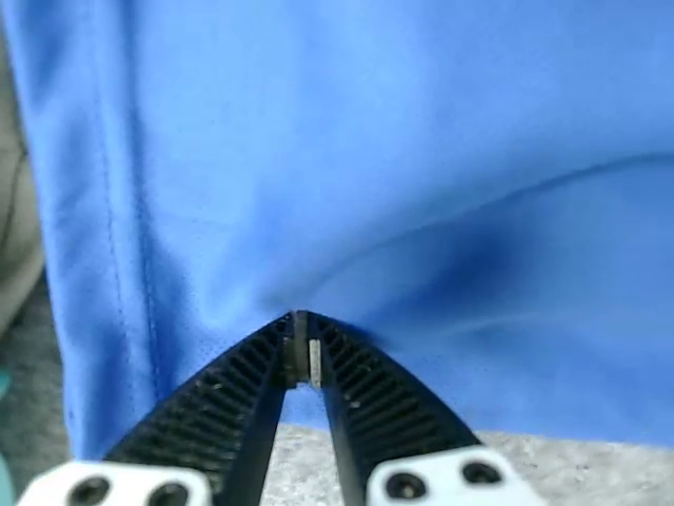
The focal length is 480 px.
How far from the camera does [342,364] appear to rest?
10.6 centimetres

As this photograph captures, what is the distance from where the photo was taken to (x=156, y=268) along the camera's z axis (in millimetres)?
120

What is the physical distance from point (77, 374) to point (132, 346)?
1.5cm

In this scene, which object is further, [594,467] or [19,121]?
[594,467]

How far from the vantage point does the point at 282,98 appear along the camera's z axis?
0.106m

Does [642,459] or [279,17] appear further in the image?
[642,459]

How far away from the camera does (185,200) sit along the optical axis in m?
0.115

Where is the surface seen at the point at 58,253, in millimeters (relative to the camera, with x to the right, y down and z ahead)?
(-63, 1, 113)

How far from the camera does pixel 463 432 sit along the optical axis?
0.084 metres

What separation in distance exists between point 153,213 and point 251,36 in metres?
0.047

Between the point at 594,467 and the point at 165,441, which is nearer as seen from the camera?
the point at 165,441

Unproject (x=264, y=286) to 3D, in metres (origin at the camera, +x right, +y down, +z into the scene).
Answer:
(-0.015, 0.010, 0.121)

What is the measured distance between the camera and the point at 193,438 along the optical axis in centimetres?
8.4

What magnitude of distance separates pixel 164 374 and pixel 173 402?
40mm

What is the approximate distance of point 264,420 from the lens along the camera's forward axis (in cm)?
10.0

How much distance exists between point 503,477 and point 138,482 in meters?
0.055

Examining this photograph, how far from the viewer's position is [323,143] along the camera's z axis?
0.356 ft
